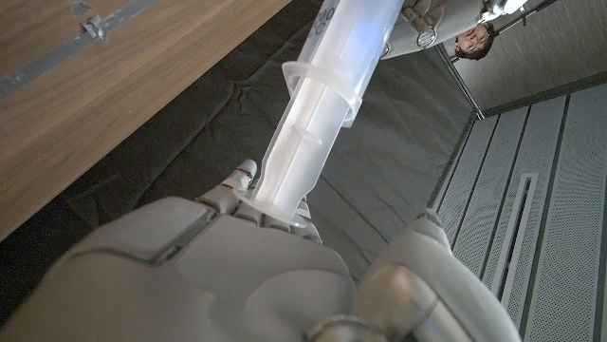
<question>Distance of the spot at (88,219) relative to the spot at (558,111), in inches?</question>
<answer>102.3</answer>
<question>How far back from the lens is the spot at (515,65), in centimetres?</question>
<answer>163.2</answer>
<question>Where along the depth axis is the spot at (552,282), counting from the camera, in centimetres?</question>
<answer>100.7</answer>
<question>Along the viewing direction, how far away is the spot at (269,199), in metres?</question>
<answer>0.111</answer>
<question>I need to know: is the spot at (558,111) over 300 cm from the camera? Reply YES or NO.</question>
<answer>NO</answer>
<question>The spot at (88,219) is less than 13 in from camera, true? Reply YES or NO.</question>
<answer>NO</answer>
